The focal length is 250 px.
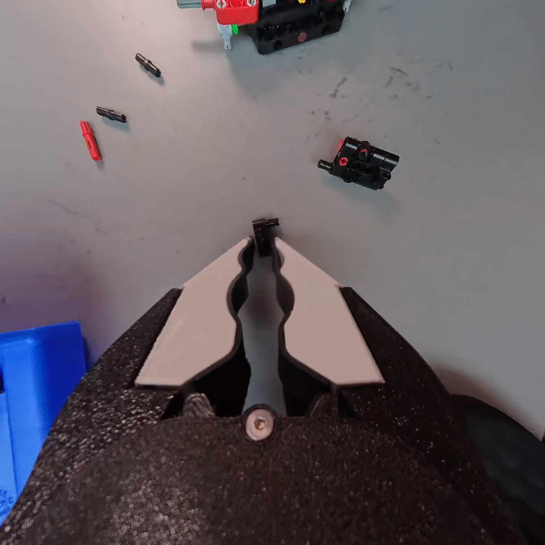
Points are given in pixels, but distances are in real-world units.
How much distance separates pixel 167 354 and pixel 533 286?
8.66 inches

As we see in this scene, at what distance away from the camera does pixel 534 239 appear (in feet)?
0.540

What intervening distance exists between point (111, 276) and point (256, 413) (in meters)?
0.137

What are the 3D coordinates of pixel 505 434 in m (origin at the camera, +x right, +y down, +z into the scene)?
(0.135, 0.094, 0.150)

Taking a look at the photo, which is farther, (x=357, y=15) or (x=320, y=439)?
(x=357, y=15)

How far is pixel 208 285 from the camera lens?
0.318ft

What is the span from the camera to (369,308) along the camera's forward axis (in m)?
0.089

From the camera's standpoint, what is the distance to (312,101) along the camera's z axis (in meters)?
0.157

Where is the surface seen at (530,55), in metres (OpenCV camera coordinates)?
(0.171, -0.145, 0.165)

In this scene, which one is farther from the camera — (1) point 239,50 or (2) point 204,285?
(1) point 239,50

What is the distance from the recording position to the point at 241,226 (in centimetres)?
15.4

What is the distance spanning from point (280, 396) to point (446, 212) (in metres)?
0.158

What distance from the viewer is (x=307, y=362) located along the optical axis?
7.0 cm

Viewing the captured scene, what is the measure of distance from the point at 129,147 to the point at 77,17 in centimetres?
8.8

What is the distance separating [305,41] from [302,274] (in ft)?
0.509

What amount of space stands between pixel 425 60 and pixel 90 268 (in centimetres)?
25.3

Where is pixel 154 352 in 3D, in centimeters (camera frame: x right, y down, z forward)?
(-3.5, 2.3, 7.1)

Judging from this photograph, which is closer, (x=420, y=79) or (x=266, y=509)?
(x=266, y=509)

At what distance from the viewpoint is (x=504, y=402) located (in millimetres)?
162

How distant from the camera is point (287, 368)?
0.075m

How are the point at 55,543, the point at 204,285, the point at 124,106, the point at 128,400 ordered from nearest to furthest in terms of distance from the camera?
the point at 55,543 < the point at 128,400 < the point at 204,285 < the point at 124,106

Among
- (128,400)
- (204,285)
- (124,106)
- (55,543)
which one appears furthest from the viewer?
(124,106)

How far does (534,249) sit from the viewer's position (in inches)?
6.47
